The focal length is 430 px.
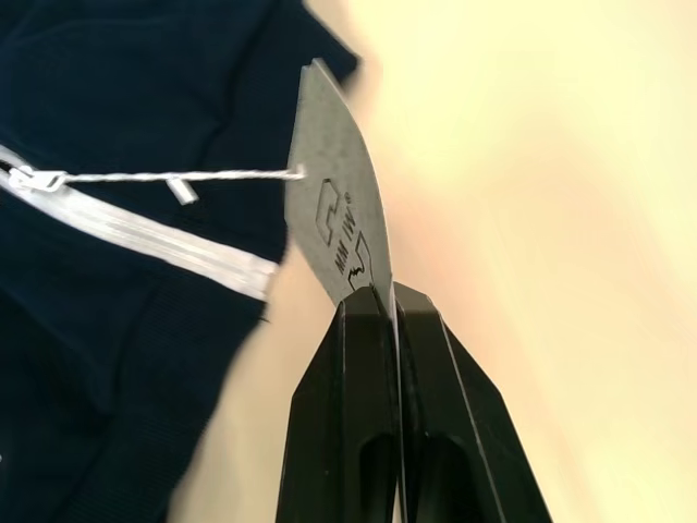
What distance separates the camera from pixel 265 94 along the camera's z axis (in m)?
0.17

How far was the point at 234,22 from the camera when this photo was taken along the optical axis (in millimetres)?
177

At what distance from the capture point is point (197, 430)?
0.16 m

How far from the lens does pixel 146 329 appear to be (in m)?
0.16

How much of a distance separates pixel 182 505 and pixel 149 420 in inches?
1.42

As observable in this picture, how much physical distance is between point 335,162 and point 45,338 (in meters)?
0.14

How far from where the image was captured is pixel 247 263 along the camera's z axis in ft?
0.54

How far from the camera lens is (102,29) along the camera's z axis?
0.19 meters

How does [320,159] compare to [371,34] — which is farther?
[371,34]

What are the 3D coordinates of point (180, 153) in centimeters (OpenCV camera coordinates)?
(-6.5, -4.3, 17.3)

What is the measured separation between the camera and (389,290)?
8.5cm

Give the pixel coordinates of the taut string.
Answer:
[184, 175]

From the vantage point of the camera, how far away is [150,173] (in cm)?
17.4

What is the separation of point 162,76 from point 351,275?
5.14 inches

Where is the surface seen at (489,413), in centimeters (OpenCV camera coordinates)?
(2.1, 2.2, 6.1)

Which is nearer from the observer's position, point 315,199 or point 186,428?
point 315,199

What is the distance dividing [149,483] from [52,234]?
107 mm
